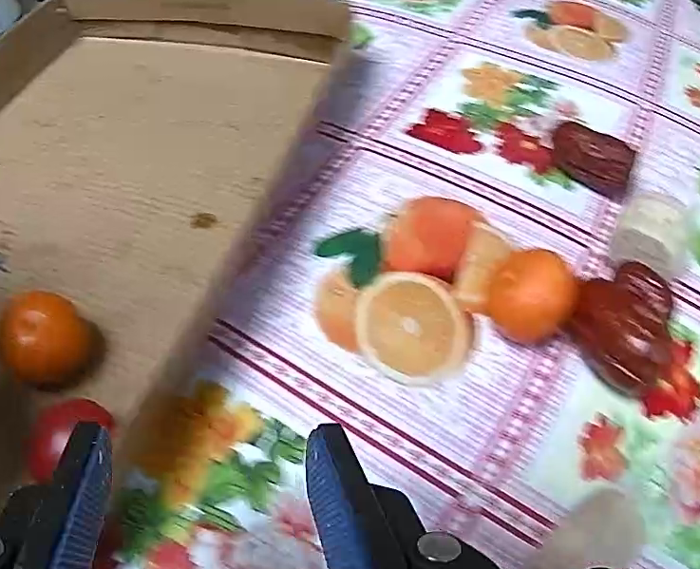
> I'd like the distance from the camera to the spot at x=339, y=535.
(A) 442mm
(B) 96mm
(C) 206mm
B
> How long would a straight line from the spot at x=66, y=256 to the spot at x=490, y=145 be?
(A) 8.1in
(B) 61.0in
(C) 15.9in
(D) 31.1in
A
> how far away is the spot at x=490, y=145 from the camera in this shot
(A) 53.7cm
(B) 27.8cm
B
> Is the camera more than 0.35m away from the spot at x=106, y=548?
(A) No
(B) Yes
A
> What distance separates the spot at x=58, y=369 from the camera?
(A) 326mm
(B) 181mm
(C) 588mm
B
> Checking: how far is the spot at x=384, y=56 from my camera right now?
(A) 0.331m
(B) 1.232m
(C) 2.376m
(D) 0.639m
A
